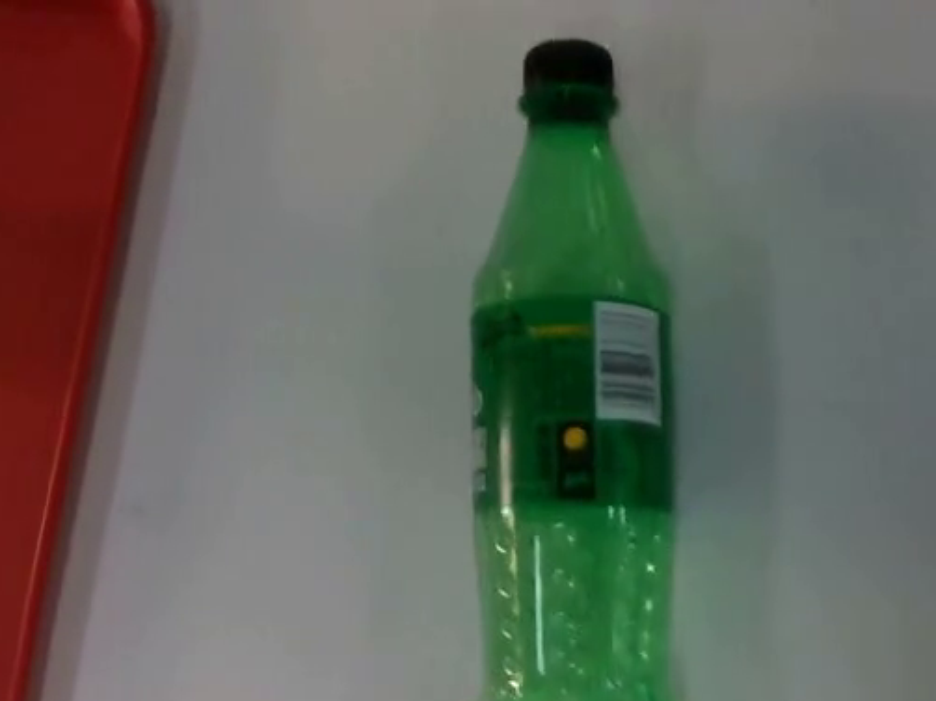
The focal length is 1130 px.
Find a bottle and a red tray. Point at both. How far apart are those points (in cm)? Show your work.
Bottle: at (572, 326), depth ≈ 32.6 cm
Red tray: at (51, 69), depth ≈ 42.8 cm
Offset in the image plane ≈ 22.2 cm
Depth offset = 42.8 − 32.6 = 10.2 cm
Distance = √(offset in the image plane² + depth offset²) = √(22.2² + 10.2²) = 24.4 cm
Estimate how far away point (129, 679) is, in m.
0.400
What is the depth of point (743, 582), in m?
0.370
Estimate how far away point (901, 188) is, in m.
0.376
